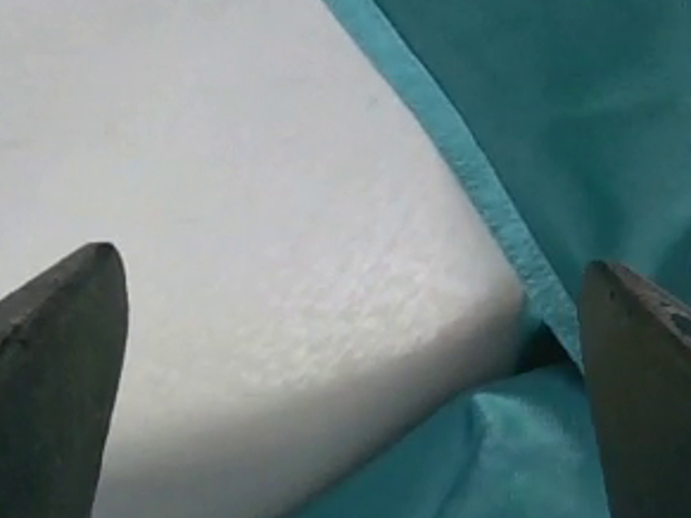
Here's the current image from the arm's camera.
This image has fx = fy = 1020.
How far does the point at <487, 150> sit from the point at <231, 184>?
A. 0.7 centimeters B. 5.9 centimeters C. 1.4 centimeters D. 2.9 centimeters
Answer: B.
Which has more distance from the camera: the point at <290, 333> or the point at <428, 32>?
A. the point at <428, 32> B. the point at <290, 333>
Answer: B.
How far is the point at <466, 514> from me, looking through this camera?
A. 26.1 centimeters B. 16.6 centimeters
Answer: A.
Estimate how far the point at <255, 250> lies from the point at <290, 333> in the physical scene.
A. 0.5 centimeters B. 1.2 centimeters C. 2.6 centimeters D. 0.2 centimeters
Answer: C.
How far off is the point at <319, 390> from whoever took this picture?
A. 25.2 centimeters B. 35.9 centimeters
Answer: A.
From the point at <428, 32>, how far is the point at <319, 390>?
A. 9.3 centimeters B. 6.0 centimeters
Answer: A.
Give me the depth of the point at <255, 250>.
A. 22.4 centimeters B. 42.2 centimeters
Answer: A.
